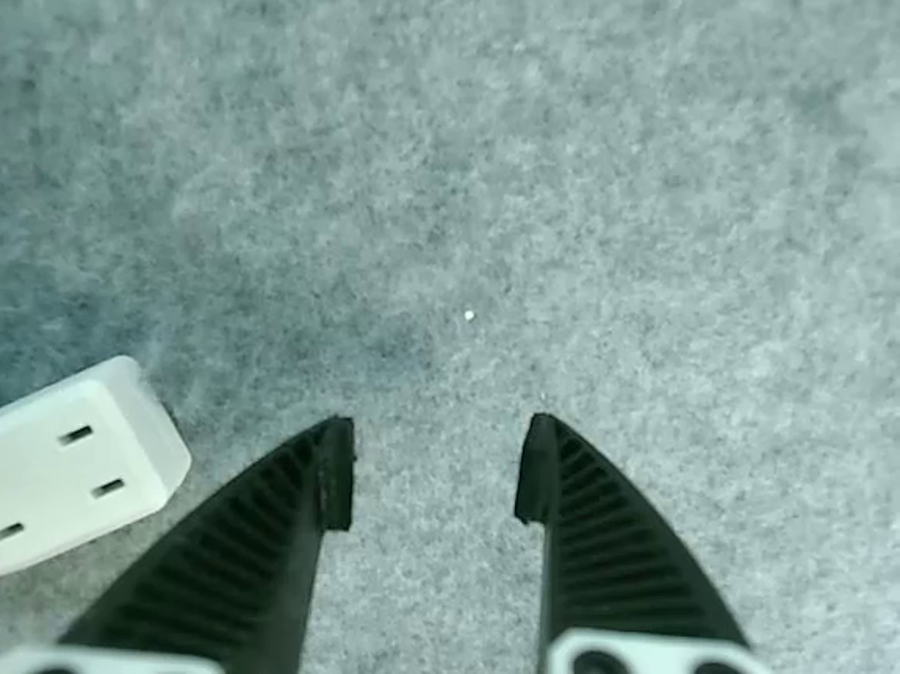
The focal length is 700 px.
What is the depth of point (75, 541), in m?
0.133
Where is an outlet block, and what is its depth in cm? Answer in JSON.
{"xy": [39, 466], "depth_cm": 12.9}
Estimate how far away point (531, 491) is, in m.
0.116
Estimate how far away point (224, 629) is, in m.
0.081
